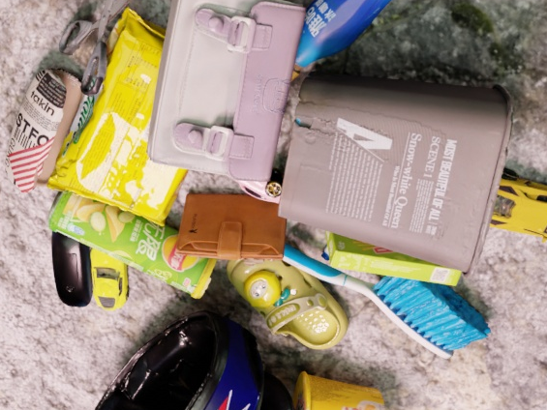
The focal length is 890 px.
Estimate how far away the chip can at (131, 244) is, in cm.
113.7
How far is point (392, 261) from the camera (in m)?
1.068
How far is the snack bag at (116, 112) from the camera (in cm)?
105.6
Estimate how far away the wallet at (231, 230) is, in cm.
109.6
